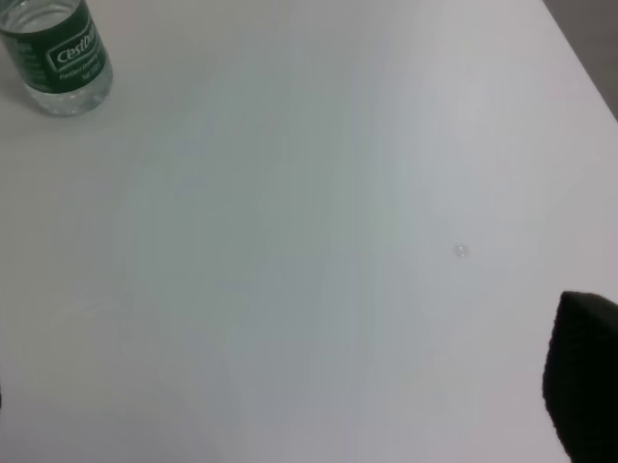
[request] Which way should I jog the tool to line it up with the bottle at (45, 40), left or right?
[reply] left
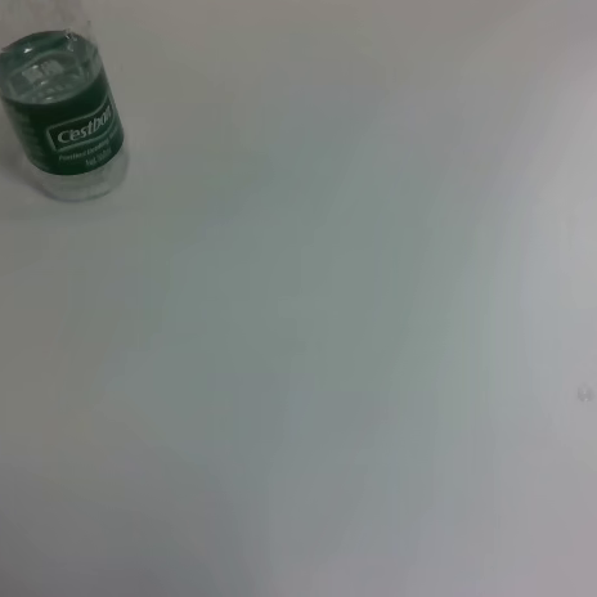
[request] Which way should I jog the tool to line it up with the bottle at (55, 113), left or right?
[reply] left
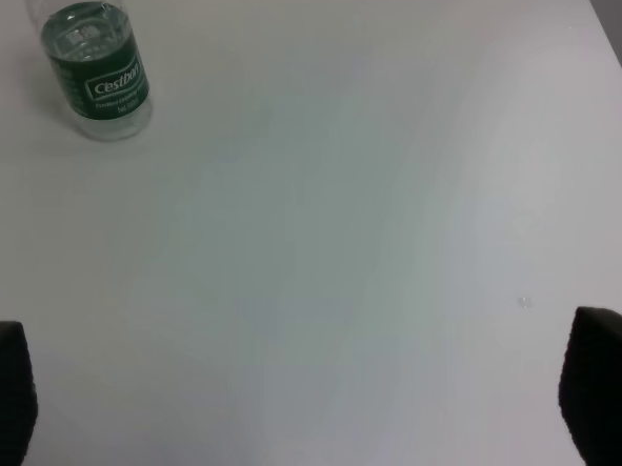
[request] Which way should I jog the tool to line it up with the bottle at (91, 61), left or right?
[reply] left
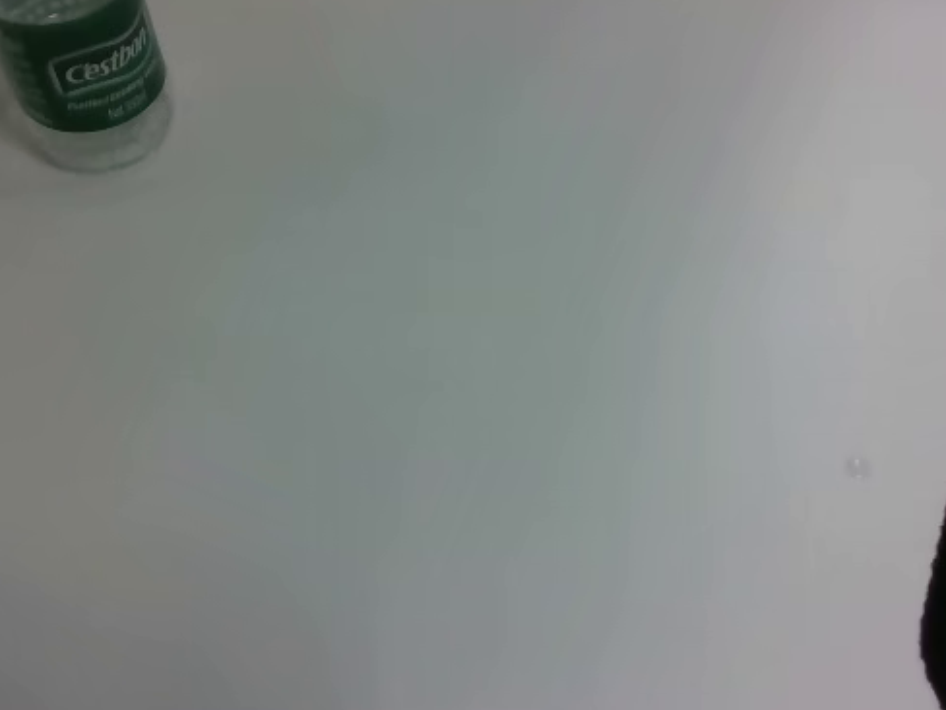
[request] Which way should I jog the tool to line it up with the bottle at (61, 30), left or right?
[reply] left
